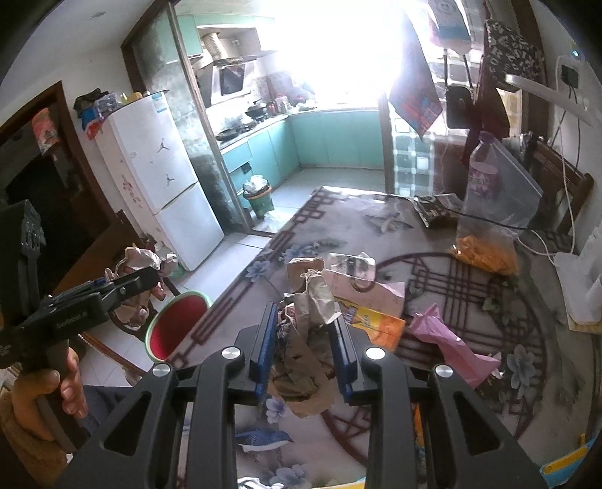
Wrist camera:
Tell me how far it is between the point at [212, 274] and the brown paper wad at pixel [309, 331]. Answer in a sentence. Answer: The distance is about 69.9 in.
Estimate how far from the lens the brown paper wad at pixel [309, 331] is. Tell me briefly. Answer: About 4.2 in.
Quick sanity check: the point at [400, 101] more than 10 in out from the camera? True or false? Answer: True.
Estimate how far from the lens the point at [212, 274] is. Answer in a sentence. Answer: It's roughly 68.0 in from the lens.
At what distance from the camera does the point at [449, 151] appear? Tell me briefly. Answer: Roughly 31.4 in from the viewpoint.
